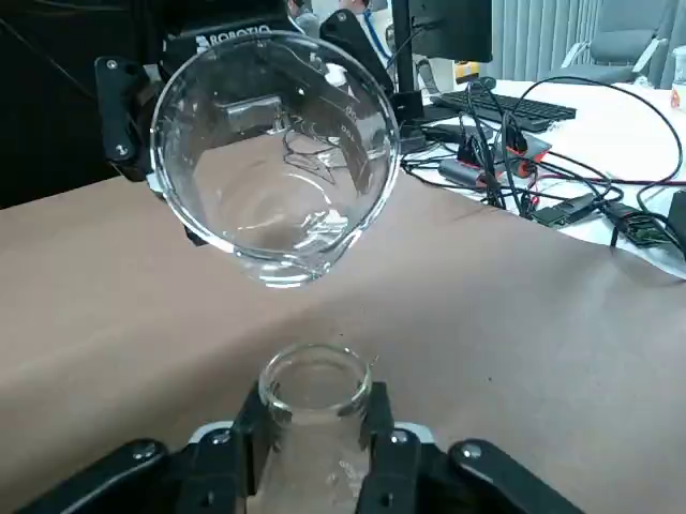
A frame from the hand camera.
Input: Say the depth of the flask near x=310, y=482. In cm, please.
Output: around 15.0 centimetres
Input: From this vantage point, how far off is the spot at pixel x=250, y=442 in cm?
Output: around 12.0 centimetres
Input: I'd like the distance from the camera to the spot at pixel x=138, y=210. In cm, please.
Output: around 83.3 centimetres
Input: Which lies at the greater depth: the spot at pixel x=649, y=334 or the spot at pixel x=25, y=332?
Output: the spot at pixel x=25, y=332
